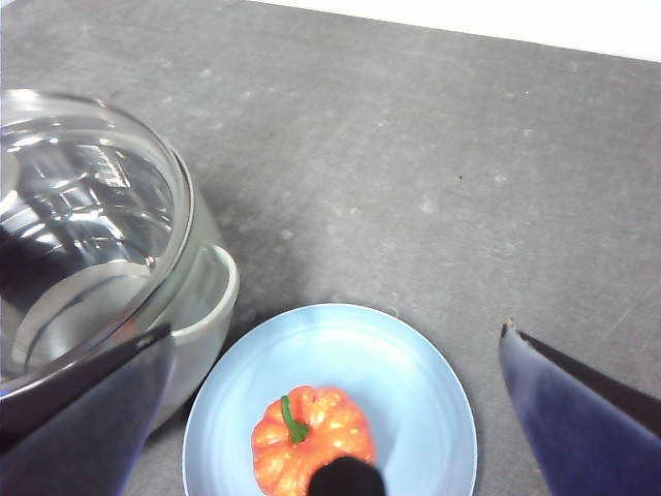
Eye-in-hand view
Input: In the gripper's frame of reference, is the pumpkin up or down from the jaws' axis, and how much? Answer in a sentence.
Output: Seen from the wrist camera, the pumpkin sits off the gripper axis vertically, at 5.6 in down.
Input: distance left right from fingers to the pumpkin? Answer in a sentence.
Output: Seen from the wrist camera, the pumpkin is offset from the fingertips by 0.6 in to the left.
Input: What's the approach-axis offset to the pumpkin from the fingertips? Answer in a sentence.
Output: Only counting the approach direction, the pumpkin is forward of the fingertip plane by 4.3 in.
